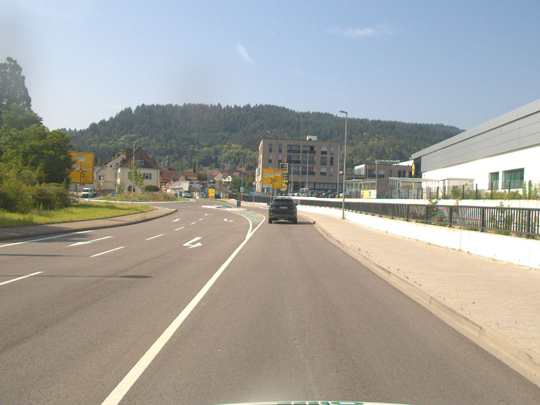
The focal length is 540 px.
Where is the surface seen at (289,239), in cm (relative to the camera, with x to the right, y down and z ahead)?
(77, 140, 2158)

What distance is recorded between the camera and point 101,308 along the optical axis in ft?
25.6

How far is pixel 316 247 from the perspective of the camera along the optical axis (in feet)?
59.4

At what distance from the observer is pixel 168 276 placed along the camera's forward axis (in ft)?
36.4

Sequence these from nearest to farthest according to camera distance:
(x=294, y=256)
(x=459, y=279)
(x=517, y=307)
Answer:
(x=517, y=307)
(x=459, y=279)
(x=294, y=256)

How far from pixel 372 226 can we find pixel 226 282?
19973 mm

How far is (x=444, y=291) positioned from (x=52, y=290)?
649cm

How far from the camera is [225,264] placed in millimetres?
13056

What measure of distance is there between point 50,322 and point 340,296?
4.37m

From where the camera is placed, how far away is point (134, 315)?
23.8 ft

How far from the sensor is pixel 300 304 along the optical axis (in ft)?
26.7

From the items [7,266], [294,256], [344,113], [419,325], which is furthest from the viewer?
[344,113]

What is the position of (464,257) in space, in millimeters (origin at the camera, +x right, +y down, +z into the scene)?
(5210, 1389, 14415)

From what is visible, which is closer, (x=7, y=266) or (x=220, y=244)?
(x=7, y=266)

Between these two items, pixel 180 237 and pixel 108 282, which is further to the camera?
pixel 180 237

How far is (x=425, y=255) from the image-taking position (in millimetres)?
14456

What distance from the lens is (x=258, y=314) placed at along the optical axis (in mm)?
7468

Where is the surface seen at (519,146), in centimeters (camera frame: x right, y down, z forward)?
(1913, -408, 4098)

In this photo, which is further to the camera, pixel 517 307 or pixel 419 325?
pixel 517 307

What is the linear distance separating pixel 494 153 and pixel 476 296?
42.4m

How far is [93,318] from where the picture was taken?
7164 mm

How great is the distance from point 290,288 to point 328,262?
436 cm

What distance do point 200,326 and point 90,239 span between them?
15523 millimetres
